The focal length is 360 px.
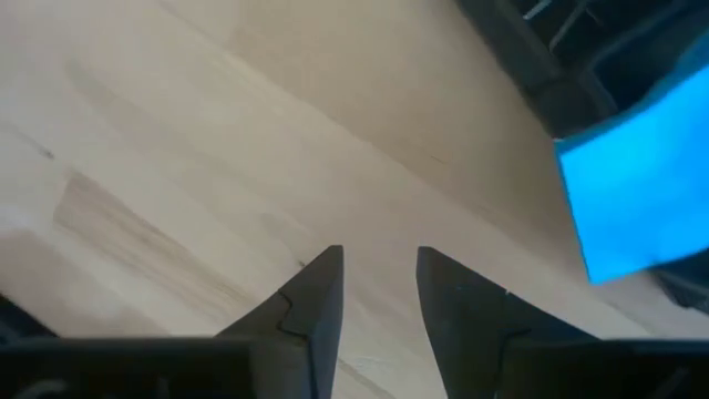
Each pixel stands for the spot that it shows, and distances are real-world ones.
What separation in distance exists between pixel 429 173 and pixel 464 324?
9.2 centimetres

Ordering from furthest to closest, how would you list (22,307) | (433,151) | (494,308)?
(22,307) > (433,151) > (494,308)

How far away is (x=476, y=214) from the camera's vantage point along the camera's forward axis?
15.8 centimetres

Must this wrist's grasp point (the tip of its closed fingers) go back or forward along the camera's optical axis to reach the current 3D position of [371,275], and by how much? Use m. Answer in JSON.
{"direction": "forward", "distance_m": 0.062}

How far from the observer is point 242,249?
7.20 inches

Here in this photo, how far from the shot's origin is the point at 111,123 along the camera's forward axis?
0.620 feet

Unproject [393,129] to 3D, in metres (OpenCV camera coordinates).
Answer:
(0.017, -0.031, 0.161)

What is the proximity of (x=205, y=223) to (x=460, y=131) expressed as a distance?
0.437 feet

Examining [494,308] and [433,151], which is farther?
[433,151]

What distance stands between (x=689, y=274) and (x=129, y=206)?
0.26m

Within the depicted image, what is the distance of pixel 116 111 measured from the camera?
18.7 cm

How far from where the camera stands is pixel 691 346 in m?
0.04

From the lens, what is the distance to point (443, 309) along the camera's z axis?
0.289ft

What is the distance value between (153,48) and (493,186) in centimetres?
17.8

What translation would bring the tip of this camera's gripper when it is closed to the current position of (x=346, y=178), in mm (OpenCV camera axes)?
(-15, -28, 58)

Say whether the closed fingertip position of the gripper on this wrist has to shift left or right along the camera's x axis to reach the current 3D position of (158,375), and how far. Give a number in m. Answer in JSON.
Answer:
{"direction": "left", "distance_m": 0.029}

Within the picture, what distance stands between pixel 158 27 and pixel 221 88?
1.77 inches

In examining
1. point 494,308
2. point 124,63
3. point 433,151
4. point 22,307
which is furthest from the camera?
point 22,307

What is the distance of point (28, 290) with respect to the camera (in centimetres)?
21.5

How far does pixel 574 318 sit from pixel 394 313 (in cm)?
7.8

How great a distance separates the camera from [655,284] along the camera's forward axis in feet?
0.48

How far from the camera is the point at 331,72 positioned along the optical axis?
0.535 feet

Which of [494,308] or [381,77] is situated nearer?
[494,308]

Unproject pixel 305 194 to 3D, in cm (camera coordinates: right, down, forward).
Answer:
(-2.4, -0.2, 17.2)

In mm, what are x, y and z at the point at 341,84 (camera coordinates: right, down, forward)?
(-6, -52, 163)

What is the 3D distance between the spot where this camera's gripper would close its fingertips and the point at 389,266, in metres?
0.06

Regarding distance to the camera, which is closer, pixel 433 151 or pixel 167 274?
pixel 433 151
